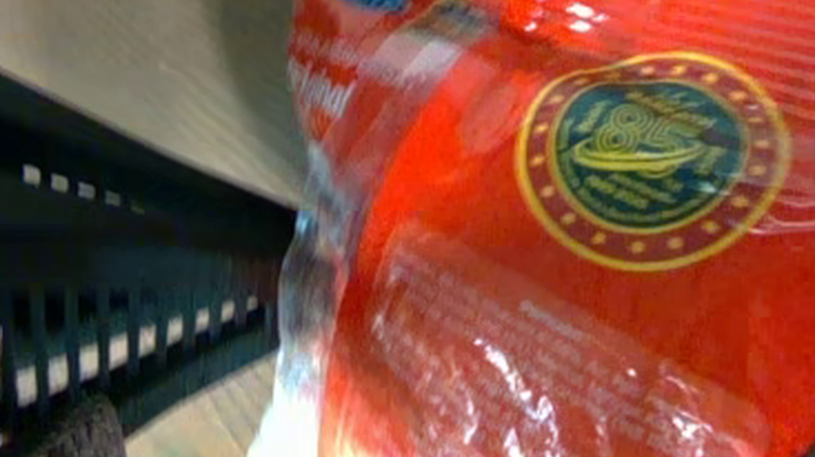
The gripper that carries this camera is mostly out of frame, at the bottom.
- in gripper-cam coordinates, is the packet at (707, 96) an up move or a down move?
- Up.
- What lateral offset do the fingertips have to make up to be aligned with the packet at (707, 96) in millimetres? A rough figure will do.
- Right: 36 millimetres.
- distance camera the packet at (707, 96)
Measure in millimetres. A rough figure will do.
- About 90 millimetres.
